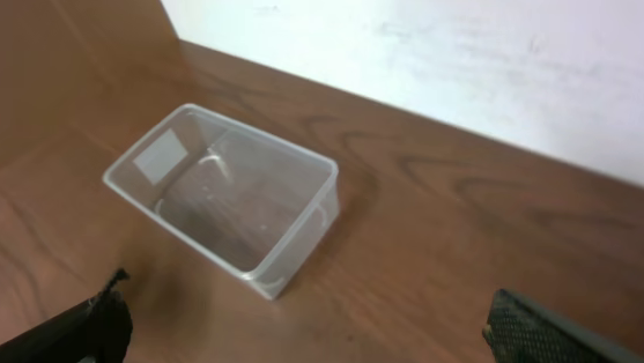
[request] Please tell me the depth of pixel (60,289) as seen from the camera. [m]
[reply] 0.549m
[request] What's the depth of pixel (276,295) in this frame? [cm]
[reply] 47.9cm
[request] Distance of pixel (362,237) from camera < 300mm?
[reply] no
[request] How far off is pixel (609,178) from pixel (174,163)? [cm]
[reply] 64.2cm
